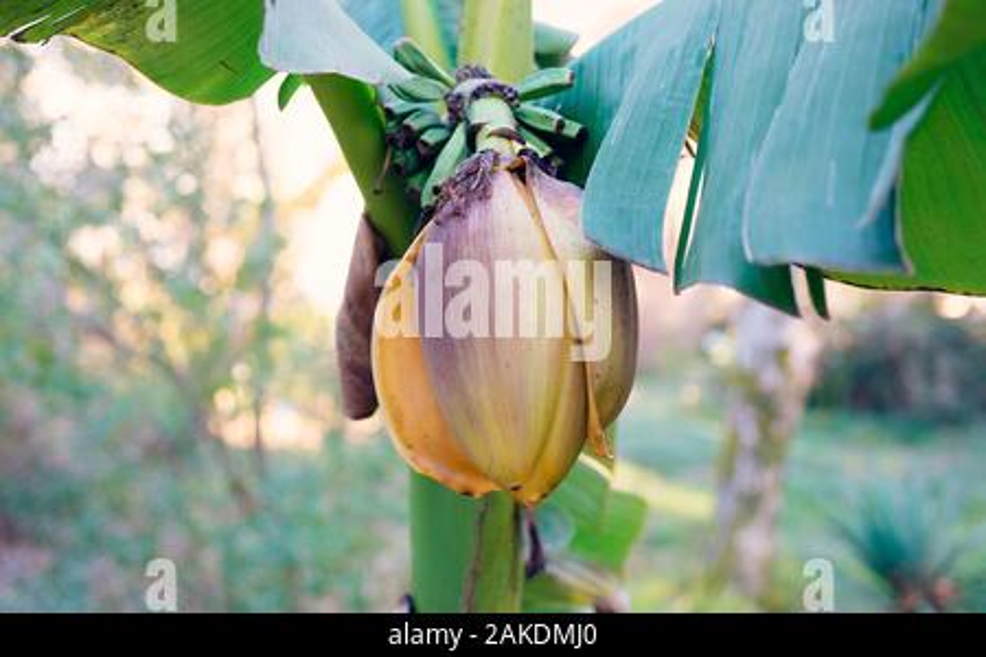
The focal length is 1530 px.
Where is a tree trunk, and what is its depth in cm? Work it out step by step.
Position in the image: (759, 441)
Opposite edges: (739, 590), (776, 312)
Apparent size = sqrt((776 - 739)^2 + (590 - 312)^2) = 280 px
Physical size: about 76.5 cm
Depth = focal length * physical size / apparent size = 1530 * 76.5 / 280 = 418.0 cm
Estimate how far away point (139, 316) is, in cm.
287.4
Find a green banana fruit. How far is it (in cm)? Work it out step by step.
Position in the image: (421, 62)
Opposite edges: (395, 44), (454, 84)
Apparent size = sqrt((454 - 395)^2 + (84 - 44)^2) = 71 px
Physical size: about 5.6 cm
Depth = focal length * physical size / apparent size = 1530 * 5.6 / 71 = 120.7 cm
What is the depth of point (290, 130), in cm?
301.7
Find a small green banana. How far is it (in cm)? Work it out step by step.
Position in the image: (548, 121)
Opposite edges: (516, 110), (583, 134)
Apparent size = sqrt((583 - 516)^2 + (134 - 110)^2) = 71 px
Physical size: about 5.4 cm
Depth = focal length * physical size / apparent size = 1530 * 5.4 / 71 = 116.4 cm
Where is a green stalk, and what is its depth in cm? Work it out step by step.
Position in the image: (367, 154)
Opposite edges: (331, 75), (406, 248)
Apparent size = sqrt((406 - 331)^2 + (248 - 75)^2) = 189 px
Physical size: about 14.0 cm
Depth = focal length * physical size / apparent size = 1530 * 14.0 / 189 = 113.3 cm
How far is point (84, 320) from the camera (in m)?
2.89
